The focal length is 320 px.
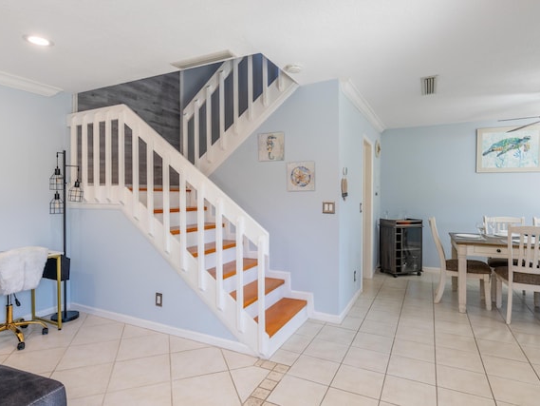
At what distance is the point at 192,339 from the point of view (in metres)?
2.75

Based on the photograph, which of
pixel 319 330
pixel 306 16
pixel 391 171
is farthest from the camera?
pixel 391 171

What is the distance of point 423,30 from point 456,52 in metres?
0.55

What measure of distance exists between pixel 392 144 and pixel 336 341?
12.4ft

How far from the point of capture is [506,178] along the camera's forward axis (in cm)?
473

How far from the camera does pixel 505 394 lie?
201 cm

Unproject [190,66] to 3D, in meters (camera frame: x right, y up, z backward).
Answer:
(-0.67, 1.16, -2.69)

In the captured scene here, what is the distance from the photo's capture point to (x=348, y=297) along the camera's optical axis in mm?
3516

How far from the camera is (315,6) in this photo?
1.81 m

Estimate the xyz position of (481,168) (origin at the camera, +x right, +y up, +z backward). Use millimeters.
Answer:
(3217, 520, -4850)

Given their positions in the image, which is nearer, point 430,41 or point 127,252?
point 430,41

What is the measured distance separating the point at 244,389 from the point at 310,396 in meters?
0.43

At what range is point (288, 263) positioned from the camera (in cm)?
337

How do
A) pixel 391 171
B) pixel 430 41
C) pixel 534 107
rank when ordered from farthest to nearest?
pixel 391 171 → pixel 534 107 → pixel 430 41

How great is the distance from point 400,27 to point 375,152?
3051mm

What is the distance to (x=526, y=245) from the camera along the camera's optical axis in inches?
122

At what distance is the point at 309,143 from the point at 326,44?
104 centimetres

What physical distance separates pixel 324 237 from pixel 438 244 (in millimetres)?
1504

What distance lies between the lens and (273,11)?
6.13 feet

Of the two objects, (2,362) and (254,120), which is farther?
(254,120)

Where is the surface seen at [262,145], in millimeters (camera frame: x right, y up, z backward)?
(-82, 624, -3427)

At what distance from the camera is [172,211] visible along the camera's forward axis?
3.42 m

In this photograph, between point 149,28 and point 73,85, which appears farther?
point 73,85
